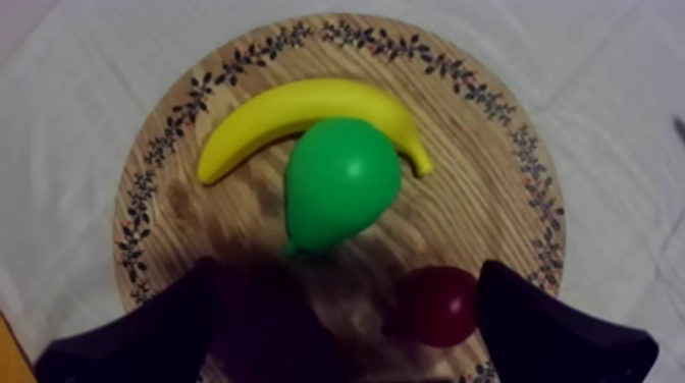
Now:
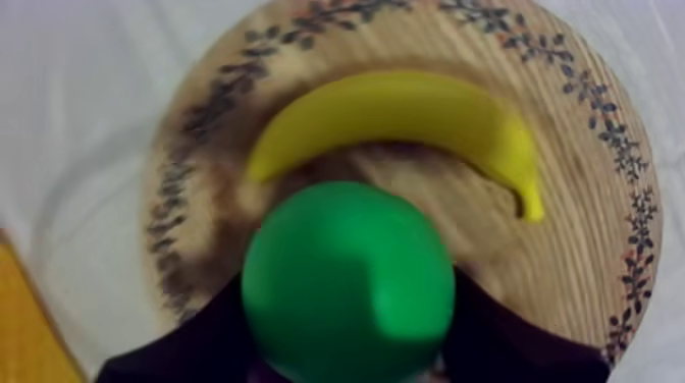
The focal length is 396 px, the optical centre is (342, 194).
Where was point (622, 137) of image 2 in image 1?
[485, 92]
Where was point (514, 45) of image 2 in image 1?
[381, 51]
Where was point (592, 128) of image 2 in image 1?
[458, 93]
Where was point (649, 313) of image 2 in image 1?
[569, 227]
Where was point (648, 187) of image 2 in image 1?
[523, 124]
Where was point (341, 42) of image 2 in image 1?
[258, 75]
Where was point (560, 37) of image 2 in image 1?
[415, 36]
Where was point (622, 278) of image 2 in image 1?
[528, 203]
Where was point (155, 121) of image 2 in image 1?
[122, 161]
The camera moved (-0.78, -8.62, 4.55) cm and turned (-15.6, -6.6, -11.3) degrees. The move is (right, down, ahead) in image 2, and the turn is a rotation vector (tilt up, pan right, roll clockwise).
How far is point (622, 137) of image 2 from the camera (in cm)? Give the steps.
In image 1: (485, 92)
Lens distortion: too large to triangulate
Depth ~ 19.1 cm
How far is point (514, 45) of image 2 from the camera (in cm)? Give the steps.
In image 1: (381, 51)
Lens distortion: too large to triangulate
Depth ~ 19.6 cm
